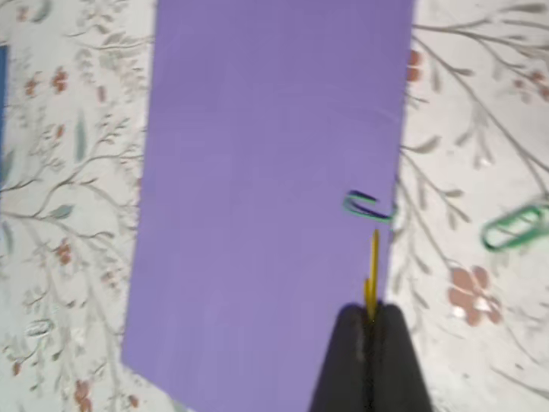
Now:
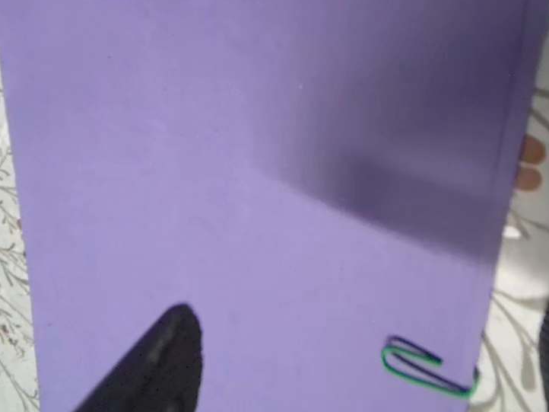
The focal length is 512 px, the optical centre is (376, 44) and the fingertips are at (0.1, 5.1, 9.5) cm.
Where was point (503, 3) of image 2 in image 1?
out of view
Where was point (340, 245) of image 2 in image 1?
[323, 137]
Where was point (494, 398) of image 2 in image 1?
[406, 223]
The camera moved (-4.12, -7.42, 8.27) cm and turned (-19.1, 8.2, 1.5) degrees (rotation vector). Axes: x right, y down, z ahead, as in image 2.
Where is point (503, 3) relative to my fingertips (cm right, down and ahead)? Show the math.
In image 1: out of view, so can't triangulate
Depth by eye ~ 8.9 cm
Right of the camera = (x - centre x) * depth / focal length = (503 - 376) * 8.9 / 512 = 2.2 cm
Down from the camera = (y - centre y) * depth / focal length = (3 - 44) * 8.9 / 512 = -0.7 cm
From the fingertips = (right, down, depth) - fingertips = (2.2, -0.7, 8.9) - (0.1, 5.1, 9.5) = (2.1, -5.8, -0.6) cm
Between the fingers? no
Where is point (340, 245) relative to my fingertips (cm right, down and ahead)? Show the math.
In image 1: (323, 137)
Lens distortion: small
Corrected for the turn = (323, 137) rotated by (19.1, -8.2, -1.5) degrees = (247, -33)
Shift in y = -33 - 245 = -278 px
Pixels from centre = -33 - 44 = -77 px
Depth = (focal length * move down - pixels from centre * move ahead) / shift = (512 * (-7.42) - (-77) * 8.27) / (-278) = (-3799.04 - (-636.79)) / (-278) = -3162.25 / (-278) = 11.4 cm
Right of the camera ~ -0.8 cm
Down from the camera ~ 4.2 cm
From the fingertips = (right, down, depth) - fingertips = (-0.8, 4.2, 11.4) - (0.1, 5.1, 9.5) = (-0.9, -0.9, 1.9) cm
Between the fingers? no
